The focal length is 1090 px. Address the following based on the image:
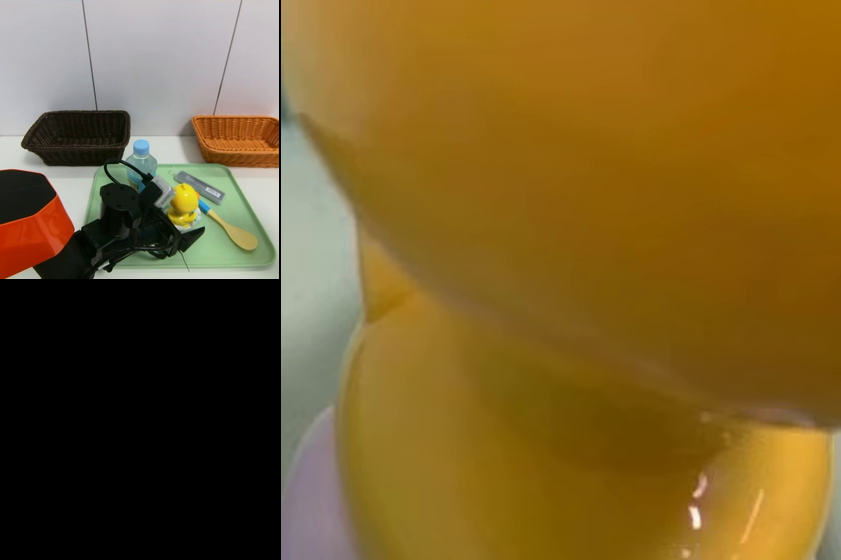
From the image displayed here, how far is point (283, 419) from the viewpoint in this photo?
0.427 ft

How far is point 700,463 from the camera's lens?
0.253ft

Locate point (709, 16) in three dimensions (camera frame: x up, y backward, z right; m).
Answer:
(0.010, -0.042, 0.005)

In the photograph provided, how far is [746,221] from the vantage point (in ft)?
0.15

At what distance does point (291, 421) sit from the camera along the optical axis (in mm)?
130

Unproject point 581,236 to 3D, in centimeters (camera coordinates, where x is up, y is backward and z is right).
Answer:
(0.2, -4.7, 0.1)

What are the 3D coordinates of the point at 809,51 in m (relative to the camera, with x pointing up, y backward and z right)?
(0.009, -0.042, 0.009)

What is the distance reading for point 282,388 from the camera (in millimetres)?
132

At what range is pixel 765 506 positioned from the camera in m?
0.08

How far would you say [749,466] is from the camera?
0.08 metres

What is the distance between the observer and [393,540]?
3.10 inches

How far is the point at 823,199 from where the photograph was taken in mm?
45
